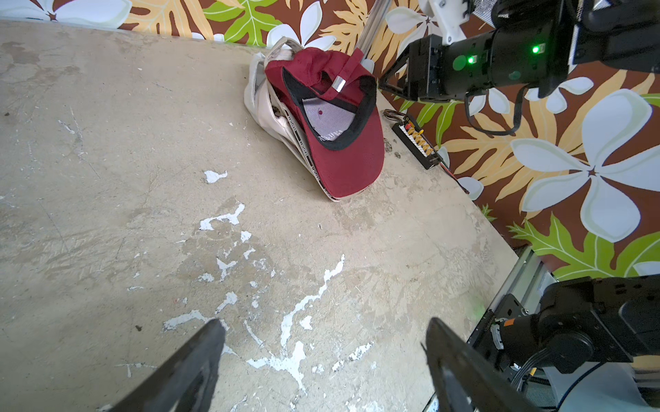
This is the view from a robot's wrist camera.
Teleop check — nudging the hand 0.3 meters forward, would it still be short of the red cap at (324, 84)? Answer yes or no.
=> yes
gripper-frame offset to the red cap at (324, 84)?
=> 0.006 meters to the left, 0.077 meters up, 0.408 meters forward
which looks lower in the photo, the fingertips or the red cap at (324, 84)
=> the fingertips
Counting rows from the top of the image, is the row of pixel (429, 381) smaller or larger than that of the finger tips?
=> larger
